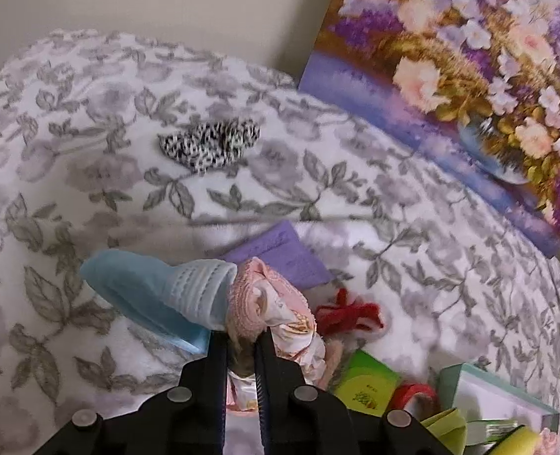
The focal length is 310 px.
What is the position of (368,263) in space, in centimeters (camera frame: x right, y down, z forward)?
(8.6, 3.3, 28.3)

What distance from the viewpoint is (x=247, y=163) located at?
0.305 m

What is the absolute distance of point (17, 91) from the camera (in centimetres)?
27.8

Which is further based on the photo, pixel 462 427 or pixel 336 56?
pixel 336 56

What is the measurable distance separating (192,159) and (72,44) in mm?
394

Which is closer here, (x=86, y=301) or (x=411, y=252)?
(x=86, y=301)

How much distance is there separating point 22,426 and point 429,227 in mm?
446

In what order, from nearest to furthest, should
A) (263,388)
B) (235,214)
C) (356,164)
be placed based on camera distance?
(263,388) → (235,214) → (356,164)

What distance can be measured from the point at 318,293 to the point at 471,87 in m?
0.357

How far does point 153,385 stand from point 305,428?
153 mm

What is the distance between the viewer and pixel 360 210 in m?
0.316

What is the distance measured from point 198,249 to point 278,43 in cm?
37.1

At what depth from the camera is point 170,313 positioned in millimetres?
134

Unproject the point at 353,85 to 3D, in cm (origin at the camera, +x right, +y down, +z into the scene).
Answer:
(10.7, -20.0, 38.8)

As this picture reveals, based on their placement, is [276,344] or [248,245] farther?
[248,245]

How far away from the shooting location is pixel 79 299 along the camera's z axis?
18.6 centimetres

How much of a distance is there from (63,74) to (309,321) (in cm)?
45.5

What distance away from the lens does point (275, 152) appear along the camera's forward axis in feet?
1.067

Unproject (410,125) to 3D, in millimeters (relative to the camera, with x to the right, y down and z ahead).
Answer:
(194, -151, 402)

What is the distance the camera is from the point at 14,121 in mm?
252

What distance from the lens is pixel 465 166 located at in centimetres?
41.1

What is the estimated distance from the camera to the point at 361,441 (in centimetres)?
6.2

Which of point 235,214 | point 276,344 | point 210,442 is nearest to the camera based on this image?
point 210,442
